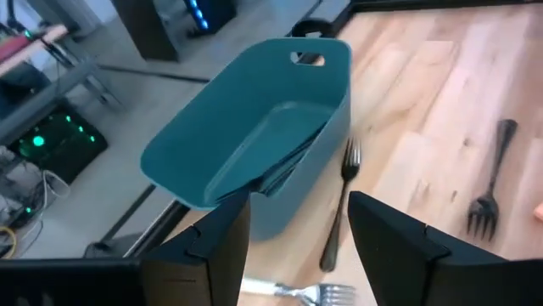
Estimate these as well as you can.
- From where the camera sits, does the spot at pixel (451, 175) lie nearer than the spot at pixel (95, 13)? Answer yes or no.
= Yes
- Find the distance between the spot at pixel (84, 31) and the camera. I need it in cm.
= 491
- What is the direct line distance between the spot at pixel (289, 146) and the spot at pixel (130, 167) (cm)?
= 193
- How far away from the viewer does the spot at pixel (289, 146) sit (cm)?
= 42
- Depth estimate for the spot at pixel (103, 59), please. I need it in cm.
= 379
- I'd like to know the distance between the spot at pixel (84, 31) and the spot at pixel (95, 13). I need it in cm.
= 49
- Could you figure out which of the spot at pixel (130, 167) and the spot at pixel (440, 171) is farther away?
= spot at pixel (130, 167)
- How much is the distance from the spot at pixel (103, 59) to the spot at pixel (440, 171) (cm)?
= 453
